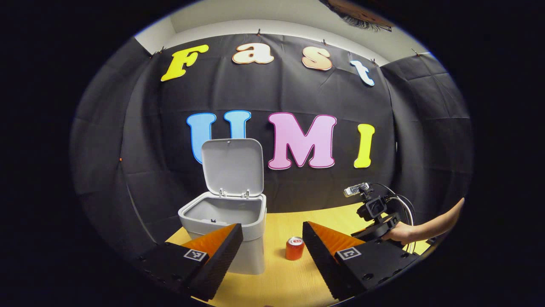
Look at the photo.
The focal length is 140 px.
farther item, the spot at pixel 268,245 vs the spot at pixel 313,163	the spot at pixel 313,163
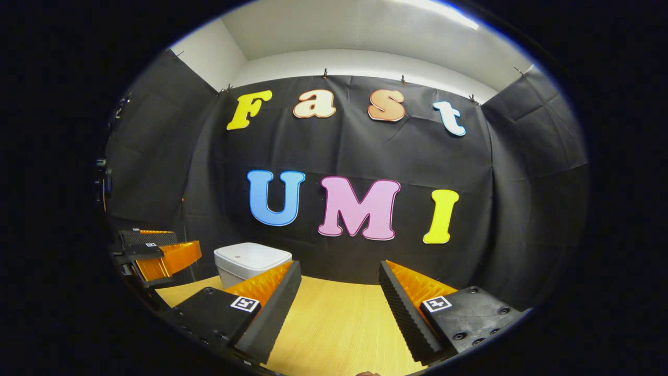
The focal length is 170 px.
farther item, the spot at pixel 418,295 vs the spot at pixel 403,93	the spot at pixel 403,93
